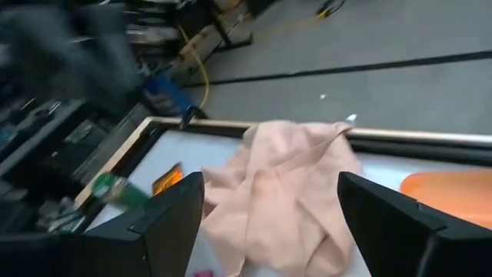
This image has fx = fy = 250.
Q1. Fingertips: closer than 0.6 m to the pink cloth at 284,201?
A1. Yes

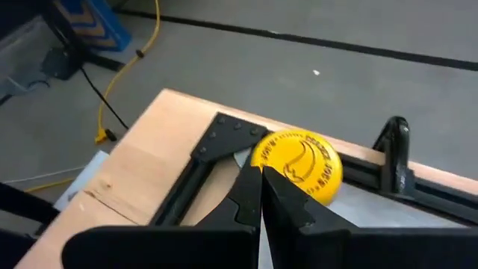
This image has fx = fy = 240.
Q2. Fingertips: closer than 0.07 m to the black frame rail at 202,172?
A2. No

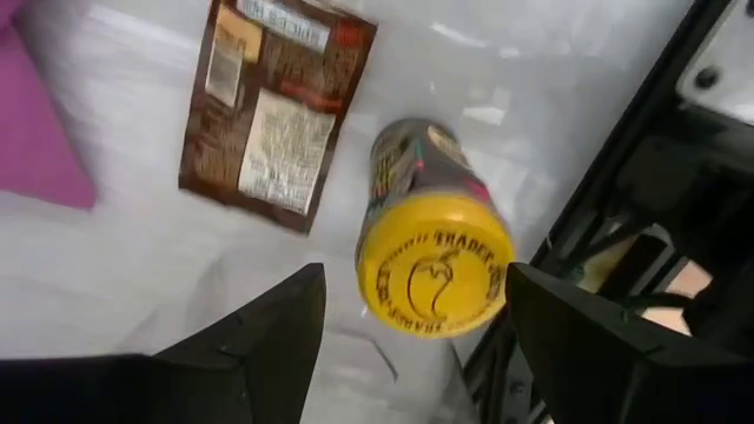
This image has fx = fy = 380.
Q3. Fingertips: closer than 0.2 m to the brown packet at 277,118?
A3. Yes

